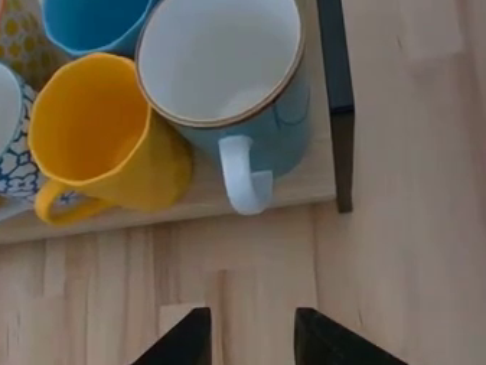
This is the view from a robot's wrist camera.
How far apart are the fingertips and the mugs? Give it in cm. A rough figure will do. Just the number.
27
